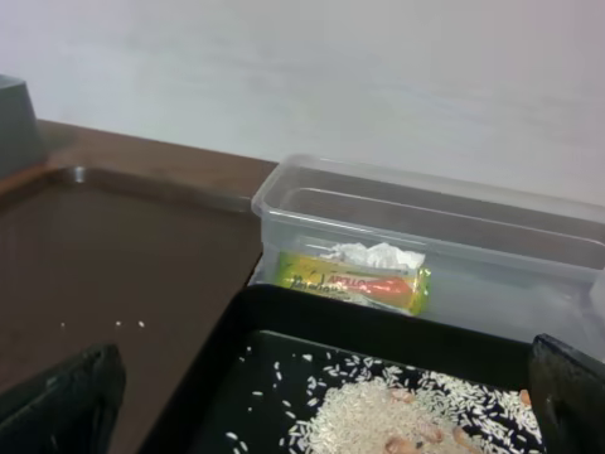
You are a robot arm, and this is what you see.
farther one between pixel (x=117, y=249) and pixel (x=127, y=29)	pixel (x=127, y=29)
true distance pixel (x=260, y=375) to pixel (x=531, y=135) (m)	0.47
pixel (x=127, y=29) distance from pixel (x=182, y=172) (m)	0.23
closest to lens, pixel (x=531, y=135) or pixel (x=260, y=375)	pixel (x=260, y=375)
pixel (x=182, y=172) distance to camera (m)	0.58
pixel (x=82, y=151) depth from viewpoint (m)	0.61
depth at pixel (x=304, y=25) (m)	0.54
